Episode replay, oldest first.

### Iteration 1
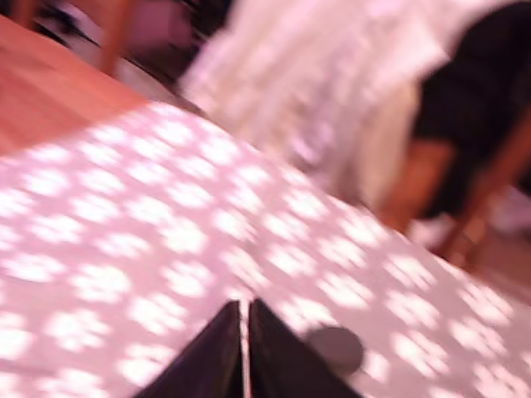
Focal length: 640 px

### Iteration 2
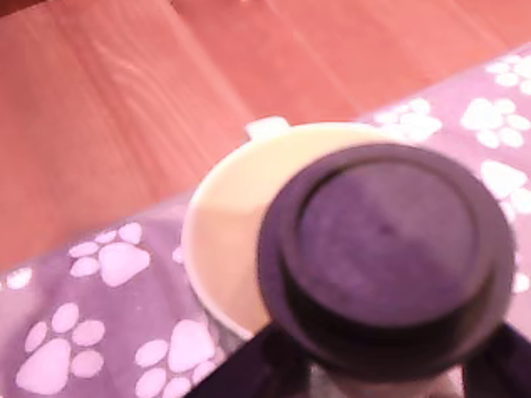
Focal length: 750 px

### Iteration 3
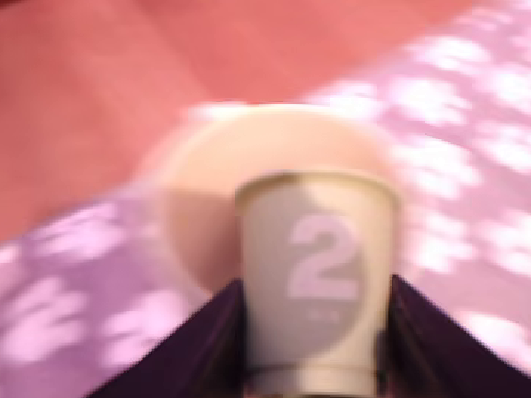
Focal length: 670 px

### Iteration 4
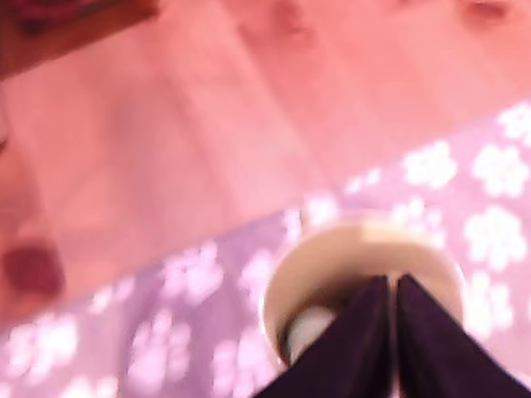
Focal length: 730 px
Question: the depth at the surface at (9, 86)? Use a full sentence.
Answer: In camera coordinates, the surface at (9, 86) has a depth of 46.0 cm.

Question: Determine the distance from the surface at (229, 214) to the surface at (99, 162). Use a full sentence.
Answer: The actual distance between the surface at (229, 214) and the surface at (99, 162) is close to 8.2 cm.

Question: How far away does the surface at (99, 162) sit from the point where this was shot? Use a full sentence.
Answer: From the look of it, the surface at (99, 162) is 42.7 cm from the camera.

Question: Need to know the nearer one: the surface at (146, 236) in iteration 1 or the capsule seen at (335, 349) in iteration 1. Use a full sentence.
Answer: Looking at the surface at (146, 236) in iteration 1 and the capsule seen at (335, 349) in iteration 1, the camera sits closer to the capsule seen at (335, 349) in iteration 1.

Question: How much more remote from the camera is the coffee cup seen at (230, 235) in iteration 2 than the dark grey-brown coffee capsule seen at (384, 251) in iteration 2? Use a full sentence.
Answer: How much farther the coffee cup seen at (230, 235) in iteration 2 is than the dark grey-brown coffee capsule seen at (384, 251) in iteration 2 from the camera: 13.1 cm.

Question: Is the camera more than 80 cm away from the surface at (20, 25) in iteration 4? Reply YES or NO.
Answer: NO

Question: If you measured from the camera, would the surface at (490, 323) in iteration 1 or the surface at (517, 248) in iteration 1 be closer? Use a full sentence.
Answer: Of the surface at (490, 323) in iteration 1 and the surface at (517, 248) in iteration 1, the camera is closer to the surface at (490, 323) in iteration 1.

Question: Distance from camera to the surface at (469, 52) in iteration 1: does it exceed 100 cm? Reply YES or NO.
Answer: NO

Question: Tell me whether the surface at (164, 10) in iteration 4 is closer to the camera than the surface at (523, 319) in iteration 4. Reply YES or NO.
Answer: NO

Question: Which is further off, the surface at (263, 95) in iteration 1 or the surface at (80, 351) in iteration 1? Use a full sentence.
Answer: In terms of distance to the camera, between the surface at (263, 95) in iteration 1 and the surface at (80, 351) in iteration 1 the larger belongs to the surface at (263, 95) in iteration 1.

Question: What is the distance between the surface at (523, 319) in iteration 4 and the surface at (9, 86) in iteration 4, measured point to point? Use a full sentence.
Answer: The surface at (523, 319) in iteration 4 and the surface at (9, 86) in iteration 4 sit about 32.5 cm from each other.

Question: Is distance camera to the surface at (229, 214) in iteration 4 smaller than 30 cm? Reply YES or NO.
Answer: NO

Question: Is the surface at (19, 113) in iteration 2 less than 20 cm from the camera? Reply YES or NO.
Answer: NO

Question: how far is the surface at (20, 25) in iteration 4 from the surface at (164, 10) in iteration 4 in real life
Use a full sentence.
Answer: Taking depth into account, the surface at (164, 10) in iteration 4 and the surface at (20, 25) in iteration 4 are 8.7 cm apart.

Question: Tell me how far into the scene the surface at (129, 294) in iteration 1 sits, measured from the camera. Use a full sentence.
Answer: The camera sees the surface at (129, 294) in iteration 1 at a depth of 39.2 cm.

